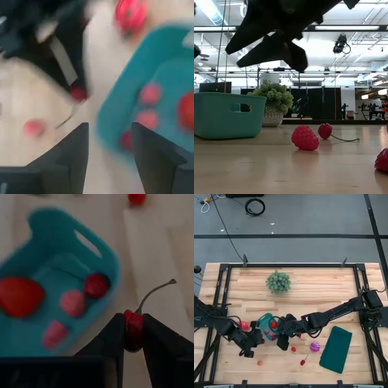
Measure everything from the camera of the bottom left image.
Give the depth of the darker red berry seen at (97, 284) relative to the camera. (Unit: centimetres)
16.7 centimetres
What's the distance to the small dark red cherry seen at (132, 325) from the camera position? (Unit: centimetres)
9.1 centimetres
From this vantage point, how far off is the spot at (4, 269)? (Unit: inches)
6.8 inches
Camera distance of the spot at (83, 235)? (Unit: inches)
6.0 inches
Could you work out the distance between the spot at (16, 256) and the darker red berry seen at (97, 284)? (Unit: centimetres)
8.0 centimetres
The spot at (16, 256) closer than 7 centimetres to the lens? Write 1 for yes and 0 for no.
0
